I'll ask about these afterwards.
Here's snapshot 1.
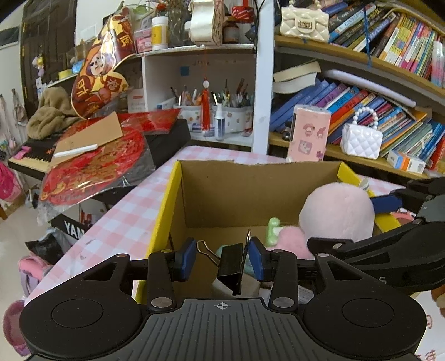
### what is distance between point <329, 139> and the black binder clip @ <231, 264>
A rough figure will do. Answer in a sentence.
The distance is about 22 inches.

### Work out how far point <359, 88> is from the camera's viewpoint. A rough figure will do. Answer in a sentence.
That's 18 inches.

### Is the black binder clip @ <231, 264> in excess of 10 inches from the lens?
nope

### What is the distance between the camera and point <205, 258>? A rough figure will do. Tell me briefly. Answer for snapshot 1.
Depth: 11 inches.

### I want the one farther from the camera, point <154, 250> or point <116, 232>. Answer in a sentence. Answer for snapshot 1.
I'd go with point <116, 232>.

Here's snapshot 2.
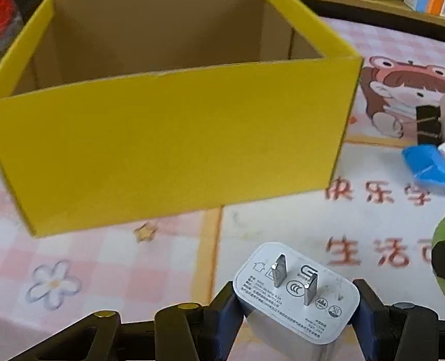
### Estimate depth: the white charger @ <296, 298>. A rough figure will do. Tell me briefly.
Around 5 inches.

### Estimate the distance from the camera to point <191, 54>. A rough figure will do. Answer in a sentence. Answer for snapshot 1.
I'd say 27 inches.

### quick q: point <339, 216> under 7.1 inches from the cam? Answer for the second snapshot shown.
nope

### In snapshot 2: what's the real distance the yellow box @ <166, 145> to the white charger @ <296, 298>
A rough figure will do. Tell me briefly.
Around 6 inches.

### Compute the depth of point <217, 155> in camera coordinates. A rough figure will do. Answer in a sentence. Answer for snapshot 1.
The depth is 22 inches.

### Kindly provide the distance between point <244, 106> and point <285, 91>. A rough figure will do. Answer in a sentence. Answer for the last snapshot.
I'd say 1 inch.

